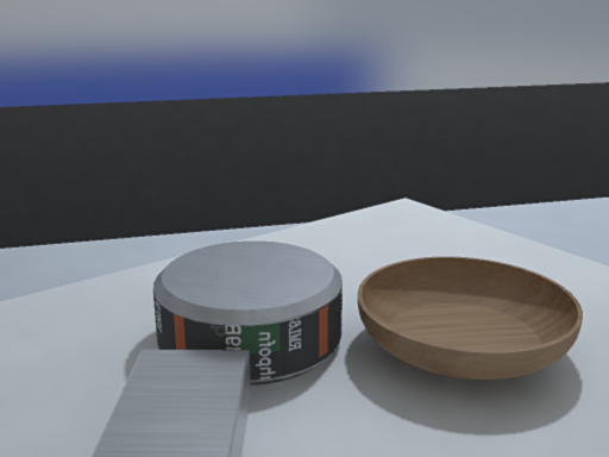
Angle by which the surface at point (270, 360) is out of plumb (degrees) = 0
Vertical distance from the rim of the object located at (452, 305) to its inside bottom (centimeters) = 2
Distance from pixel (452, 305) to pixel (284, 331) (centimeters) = 10
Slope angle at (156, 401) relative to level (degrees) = 0
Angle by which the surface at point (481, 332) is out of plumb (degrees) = 90
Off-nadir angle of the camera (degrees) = 70
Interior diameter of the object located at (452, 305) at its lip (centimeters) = 9
